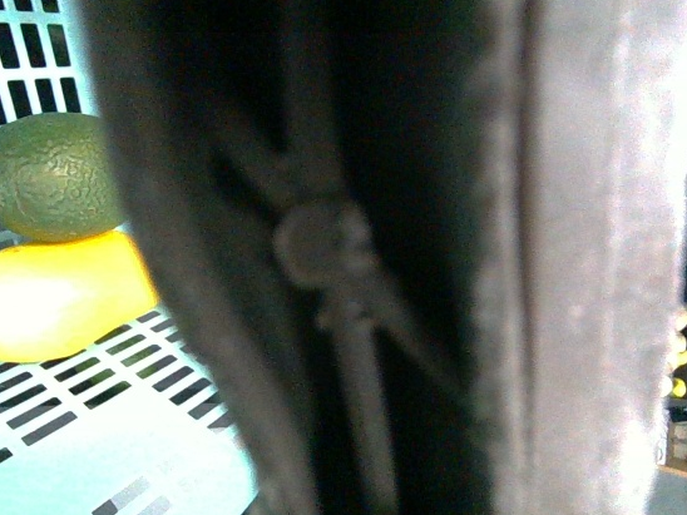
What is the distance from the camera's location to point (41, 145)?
227mm

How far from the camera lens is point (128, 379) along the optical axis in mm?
261

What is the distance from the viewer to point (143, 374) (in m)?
0.266

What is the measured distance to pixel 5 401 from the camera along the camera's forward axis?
0.244 m

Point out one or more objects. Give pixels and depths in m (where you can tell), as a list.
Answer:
- yellow mango (40, 293)
- avocado (49, 178): 0.227 m

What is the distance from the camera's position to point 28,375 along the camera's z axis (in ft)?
0.850

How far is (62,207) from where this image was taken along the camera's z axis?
234 mm

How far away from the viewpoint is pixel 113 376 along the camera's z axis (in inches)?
10.32

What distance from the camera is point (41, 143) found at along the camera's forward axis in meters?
0.227
